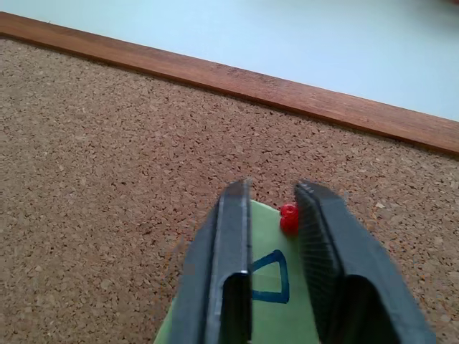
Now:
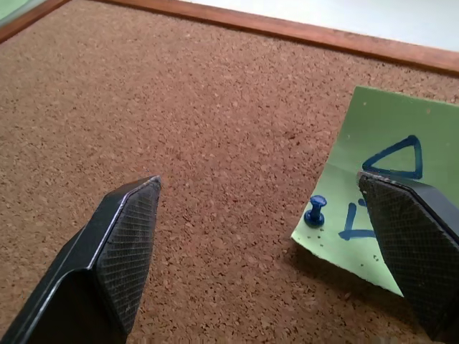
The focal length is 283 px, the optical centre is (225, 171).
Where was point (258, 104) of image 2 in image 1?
[112, 181]
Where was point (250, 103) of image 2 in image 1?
[102, 179]
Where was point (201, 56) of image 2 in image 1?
[52, 106]
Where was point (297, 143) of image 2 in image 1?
[153, 241]
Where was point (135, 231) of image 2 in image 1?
on the gripper
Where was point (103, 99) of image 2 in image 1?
out of view
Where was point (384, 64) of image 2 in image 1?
[271, 113]
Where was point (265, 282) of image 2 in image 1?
out of view
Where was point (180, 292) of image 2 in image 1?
out of view
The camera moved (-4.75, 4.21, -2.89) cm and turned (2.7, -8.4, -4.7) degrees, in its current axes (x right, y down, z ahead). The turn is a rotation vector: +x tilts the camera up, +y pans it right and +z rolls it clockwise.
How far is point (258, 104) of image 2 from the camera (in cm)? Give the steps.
Match in image 1: (112, 181)
Lens distortion: small
With the camera's turn undone = (112, 181) rotated by (-2.7, 8.4, 4.7) degrees = (157, 186)
Parallax in x = 157 - 258 = -101 px
Pixels from centre = 157 - 225 = -68 px
Depth = (focal length * move right - pixels from centre * move ahead) / parallax = (283 * (-4.75) - (-68) * (-2.89)) / (-101) = (-1344.25 - 196.52) / (-101) = -1540.77 / (-101) = 15.3 cm
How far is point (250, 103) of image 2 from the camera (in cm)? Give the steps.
Match in image 1: (102, 179)
Lens distortion: small
With the camera's turn undone = (102, 179) rotated by (-2.7, 8.4, 4.7) degrees = (148, 184)
Parallax in x = 148 - 250 = -102 px
Pixels from centre = 148 - 225 = -77 px
Depth = (focal length * move right - pixels from centre * move ahead) / parallax = (283 * (-4.75) - (-77) * (-2.89)) / (-102) = (-1344.25 - 222.53) / (-102) = -1566.78 / (-102) = 15.4 cm
